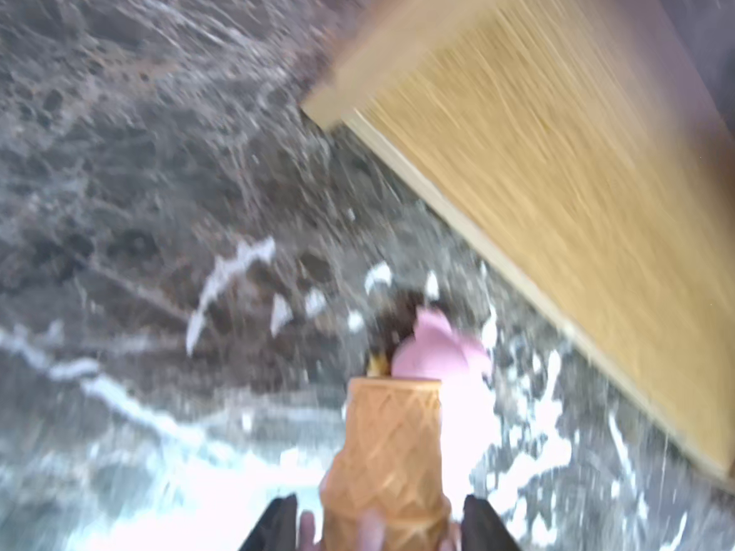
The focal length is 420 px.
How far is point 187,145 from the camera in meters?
0.133

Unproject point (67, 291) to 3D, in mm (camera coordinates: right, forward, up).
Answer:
(-84, 122, -4)

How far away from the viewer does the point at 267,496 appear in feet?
0.486

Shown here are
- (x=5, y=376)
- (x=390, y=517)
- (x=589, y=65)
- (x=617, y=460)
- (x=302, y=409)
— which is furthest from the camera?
(x=617, y=460)

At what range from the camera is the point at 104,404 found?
12.6 centimetres

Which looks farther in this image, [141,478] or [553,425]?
[553,425]

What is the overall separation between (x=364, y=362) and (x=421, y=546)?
0.283ft

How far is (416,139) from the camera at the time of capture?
5.63 inches

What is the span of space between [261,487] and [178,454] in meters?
0.030

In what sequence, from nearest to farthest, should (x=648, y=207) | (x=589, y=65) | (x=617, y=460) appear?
(x=589, y=65) → (x=648, y=207) → (x=617, y=460)

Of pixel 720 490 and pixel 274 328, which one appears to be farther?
pixel 720 490

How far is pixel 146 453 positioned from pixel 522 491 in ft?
0.550

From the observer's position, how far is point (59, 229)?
120mm

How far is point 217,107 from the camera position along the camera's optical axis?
0.447 ft

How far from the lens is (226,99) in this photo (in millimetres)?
138

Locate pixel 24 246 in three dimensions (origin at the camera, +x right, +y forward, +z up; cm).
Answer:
(-9.2, 11.7, 0.7)

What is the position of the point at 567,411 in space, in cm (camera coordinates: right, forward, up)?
(10.4, 21.4, -6.6)

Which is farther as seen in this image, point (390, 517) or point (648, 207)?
point (648, 207)

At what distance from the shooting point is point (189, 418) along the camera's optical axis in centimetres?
13.6

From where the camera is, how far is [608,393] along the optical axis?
0.228 metres

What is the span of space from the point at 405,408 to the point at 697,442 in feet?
0.803

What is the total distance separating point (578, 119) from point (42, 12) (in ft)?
0.615

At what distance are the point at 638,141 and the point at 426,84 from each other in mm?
121
